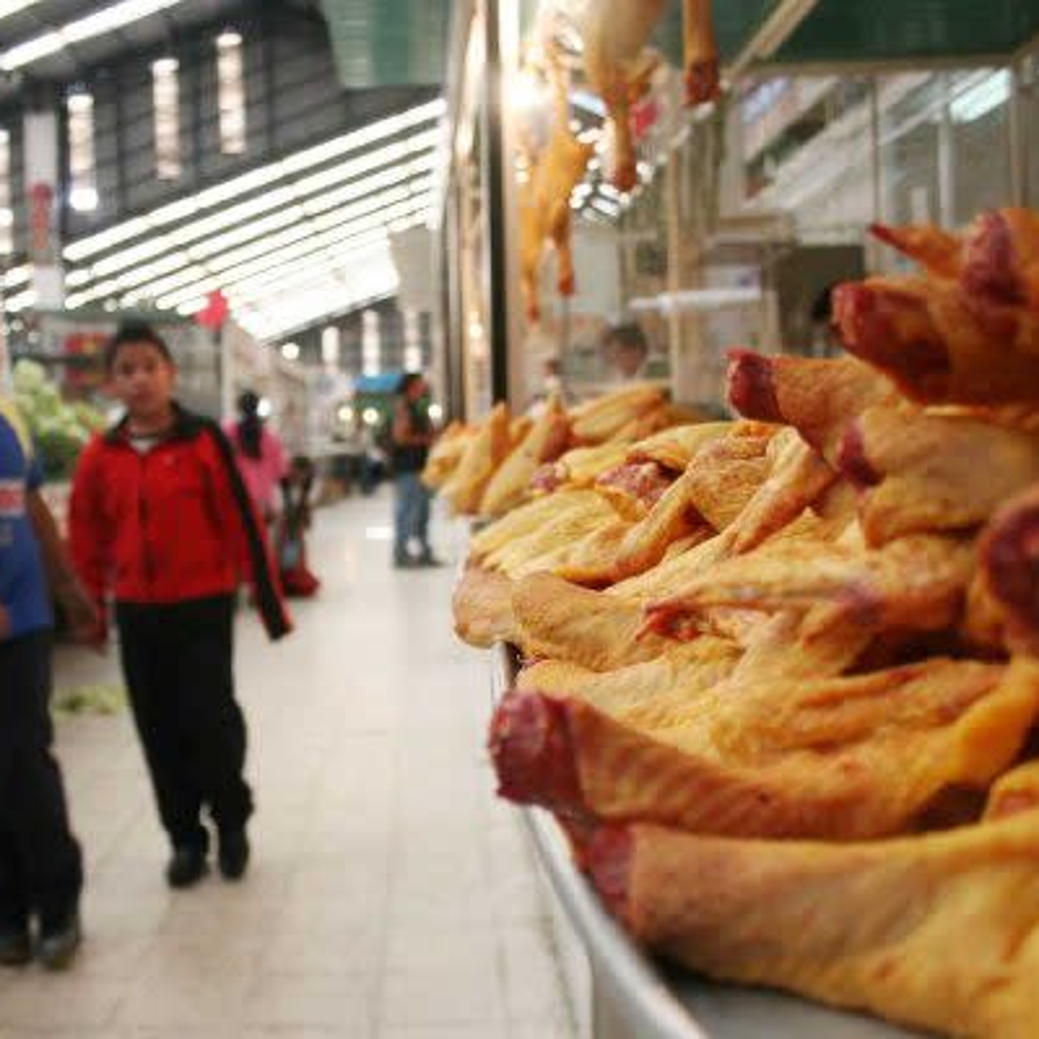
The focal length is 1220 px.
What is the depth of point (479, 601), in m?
1.53
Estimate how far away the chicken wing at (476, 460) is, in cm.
342.8
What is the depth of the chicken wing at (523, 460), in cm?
292.6
